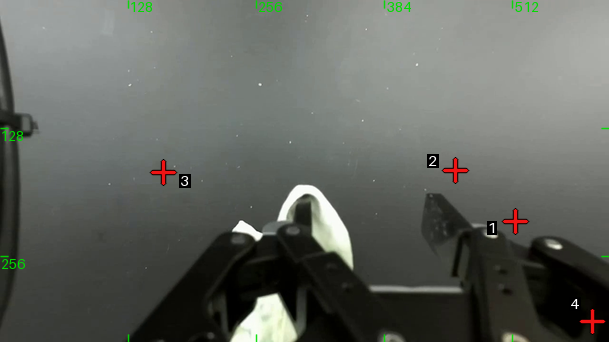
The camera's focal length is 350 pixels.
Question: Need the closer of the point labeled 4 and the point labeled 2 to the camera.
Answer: the point labeled 4

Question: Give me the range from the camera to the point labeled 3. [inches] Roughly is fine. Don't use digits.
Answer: thirteen inches

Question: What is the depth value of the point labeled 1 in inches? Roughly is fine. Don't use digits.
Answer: thirteen inches

